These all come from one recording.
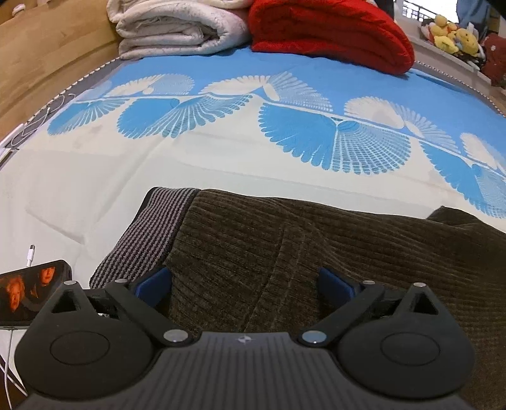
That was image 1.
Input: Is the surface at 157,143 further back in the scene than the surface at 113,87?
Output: Nope.
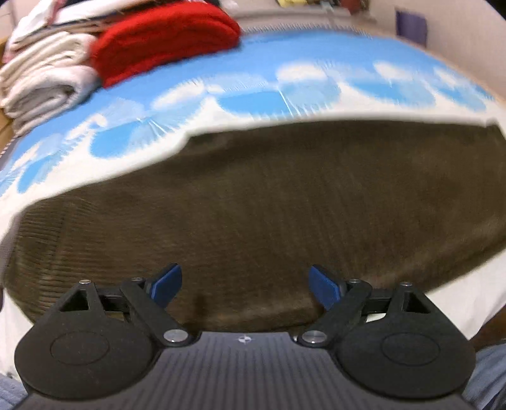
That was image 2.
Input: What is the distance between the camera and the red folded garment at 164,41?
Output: 64.3 centimetres.
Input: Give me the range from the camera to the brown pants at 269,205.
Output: 23.9 centimetres.
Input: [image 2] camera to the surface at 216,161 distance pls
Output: 27.9 centimetres.
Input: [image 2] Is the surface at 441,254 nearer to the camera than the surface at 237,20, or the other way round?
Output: The surface at 441,254.
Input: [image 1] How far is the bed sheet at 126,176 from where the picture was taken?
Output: 28.4 centimetres.
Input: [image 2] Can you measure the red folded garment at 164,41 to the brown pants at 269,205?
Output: 79.2 centimetres.
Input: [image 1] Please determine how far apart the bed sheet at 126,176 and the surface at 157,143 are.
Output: 7.5 centimetres.
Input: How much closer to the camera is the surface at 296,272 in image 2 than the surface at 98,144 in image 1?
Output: 15.3 centimetres.
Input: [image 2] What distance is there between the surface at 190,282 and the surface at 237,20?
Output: 138.1 centimetres.
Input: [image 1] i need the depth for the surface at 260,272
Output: 15.8 centimetres.
